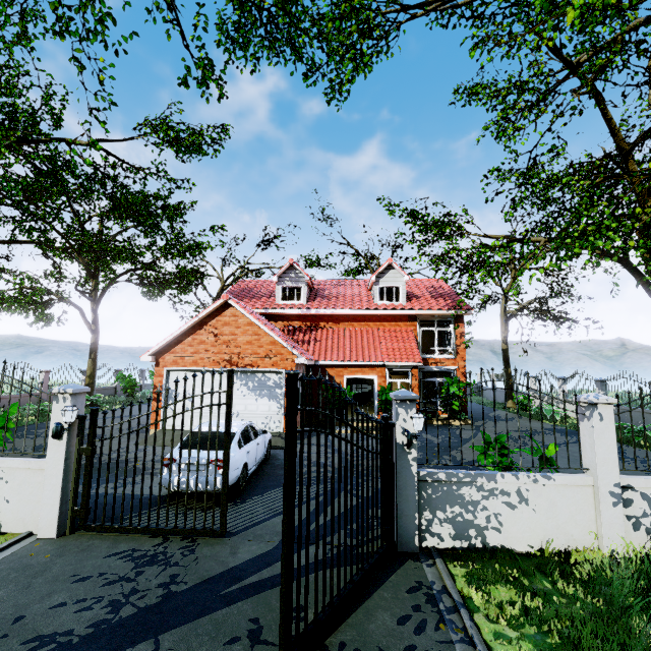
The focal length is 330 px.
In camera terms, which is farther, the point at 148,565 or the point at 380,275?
the point at 380,275

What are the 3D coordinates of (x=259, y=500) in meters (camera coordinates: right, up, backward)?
(-1.47, -3.94, -7.32)

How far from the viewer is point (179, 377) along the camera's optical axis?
13.8 m

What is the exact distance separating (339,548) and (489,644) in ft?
6.20

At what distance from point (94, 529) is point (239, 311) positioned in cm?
919

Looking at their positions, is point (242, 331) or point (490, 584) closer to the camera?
point (490, 584)

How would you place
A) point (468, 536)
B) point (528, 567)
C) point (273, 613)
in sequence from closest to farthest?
point (273, 613), point (528, 567), point (468, 536)

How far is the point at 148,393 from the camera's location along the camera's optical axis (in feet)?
89.1

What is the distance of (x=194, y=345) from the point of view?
1387 cm

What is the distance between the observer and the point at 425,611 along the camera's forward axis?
161 inches

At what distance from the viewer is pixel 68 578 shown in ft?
15.1

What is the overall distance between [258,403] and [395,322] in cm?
977

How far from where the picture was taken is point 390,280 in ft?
65.0

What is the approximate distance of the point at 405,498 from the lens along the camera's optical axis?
18.1 feet

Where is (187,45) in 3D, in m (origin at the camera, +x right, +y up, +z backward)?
(-3.05, 6.20, -7.20)

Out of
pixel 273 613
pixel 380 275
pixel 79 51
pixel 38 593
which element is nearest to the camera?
pixel 273 613

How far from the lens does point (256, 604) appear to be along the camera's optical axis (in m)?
4.14

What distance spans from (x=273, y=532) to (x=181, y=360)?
381 inches

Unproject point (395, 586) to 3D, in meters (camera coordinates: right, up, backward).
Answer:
(0.97, -3.64, -4.55)

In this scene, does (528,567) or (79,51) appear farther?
(79,51)

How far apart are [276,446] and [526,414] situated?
18015mm

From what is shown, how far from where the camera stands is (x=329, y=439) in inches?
532

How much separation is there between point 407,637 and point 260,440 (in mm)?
6447
